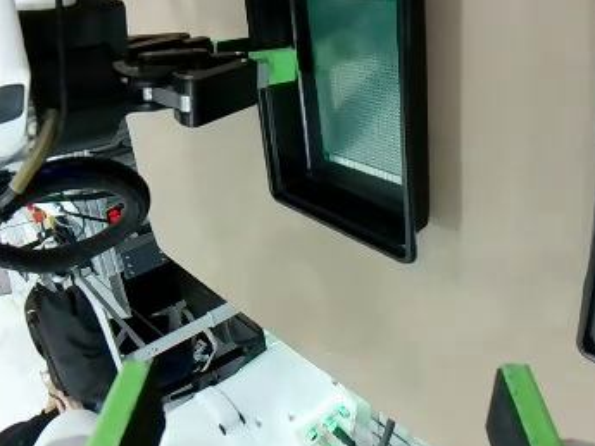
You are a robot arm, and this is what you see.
which one is more distant the spot at pixel x=14, y=284 or the spot at pixel x=142, y=243 -> The spot at pixel x=14, y=284 is further.
Tell me whether the spot at pixel x=318, y=45 is closer to the camera than the spot at pixel x=166, y=176. Yes or no? -> Yes
camera to the spot at pixel x=147, y=26 distance pls
Round it. -> Somewhere near 58 cm.
Of the spot at pixel x=490, y=159 and the spot at pixel x=275, y=207, which lies nearer to the camera? -> It looks like the spot at pixel x=490, y=159 is nearer.
distance the spot at pixel x=14, y=284 and the spot at pixel x=318, y=45
Round it. -> approx 283 cm
How distant is the spot at pixel x=275, y=207 from the spot at pixel x=490, y=159? Round it. -> Roughly 23 cm in a straight line.
